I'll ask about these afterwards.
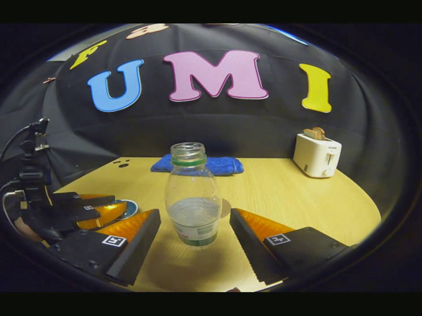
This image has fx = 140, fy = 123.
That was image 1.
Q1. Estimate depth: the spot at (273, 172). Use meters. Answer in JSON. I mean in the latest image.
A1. {"value_m": 0.484}

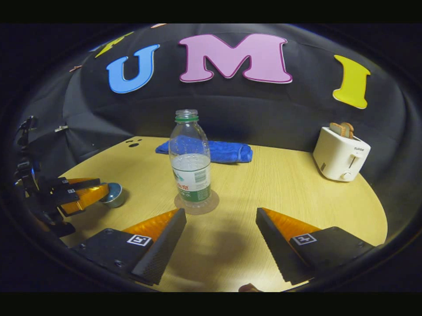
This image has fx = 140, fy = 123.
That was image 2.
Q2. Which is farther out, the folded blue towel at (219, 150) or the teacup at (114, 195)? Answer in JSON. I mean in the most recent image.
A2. {"value": "folded blue towel"}

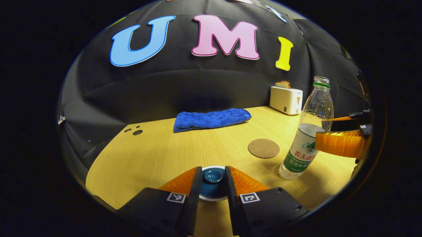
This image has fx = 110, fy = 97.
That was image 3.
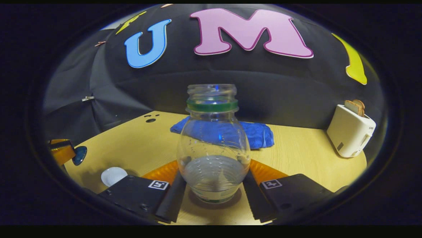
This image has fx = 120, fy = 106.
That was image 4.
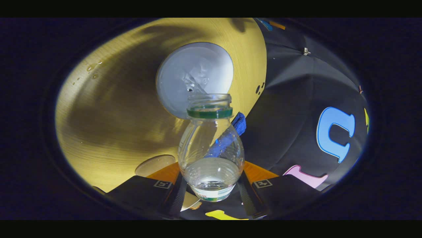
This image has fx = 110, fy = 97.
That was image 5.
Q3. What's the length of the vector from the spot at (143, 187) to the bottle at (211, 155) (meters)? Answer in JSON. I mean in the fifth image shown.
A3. {"value_m": 0.067}

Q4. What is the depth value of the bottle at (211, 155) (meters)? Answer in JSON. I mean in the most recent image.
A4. {"value_m": 0.087}

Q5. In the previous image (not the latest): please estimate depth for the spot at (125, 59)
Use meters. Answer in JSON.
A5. {"value_m": 0.460}

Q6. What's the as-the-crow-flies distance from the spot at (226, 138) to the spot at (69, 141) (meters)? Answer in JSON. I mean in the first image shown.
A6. {"value_m": 0.830}

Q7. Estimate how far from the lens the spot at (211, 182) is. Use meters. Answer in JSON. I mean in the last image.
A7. {"value_m": 0.091}

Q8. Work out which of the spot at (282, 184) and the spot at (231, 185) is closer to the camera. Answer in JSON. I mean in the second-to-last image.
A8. {"value": "spot at (282, 184)"}

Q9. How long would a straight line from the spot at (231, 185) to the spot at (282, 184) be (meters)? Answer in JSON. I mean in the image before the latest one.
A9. {"value_m": 0.044}

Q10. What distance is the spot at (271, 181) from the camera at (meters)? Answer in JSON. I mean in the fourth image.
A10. {"value_m": 0.074}

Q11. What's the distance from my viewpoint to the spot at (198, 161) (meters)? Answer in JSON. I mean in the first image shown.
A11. {"value_m": 0.149}

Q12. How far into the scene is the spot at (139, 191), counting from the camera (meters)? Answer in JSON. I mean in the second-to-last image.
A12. {"value_m": 0.058}

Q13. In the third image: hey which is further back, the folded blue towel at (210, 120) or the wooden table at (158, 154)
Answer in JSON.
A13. {"value": "folded blue towel"}

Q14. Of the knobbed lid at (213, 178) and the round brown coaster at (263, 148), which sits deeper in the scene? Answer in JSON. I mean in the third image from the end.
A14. {"value": "round brown coaster"}

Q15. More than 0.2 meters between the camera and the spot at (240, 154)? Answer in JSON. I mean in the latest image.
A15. {"value": false}

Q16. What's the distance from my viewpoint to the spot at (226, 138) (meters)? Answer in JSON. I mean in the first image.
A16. {"value_m": 0.578}

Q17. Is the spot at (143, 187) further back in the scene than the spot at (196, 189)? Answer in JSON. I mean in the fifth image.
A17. {"value": false}

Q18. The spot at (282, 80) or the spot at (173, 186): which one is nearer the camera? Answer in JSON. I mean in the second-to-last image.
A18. {"value": "spot at (173, 186)"}

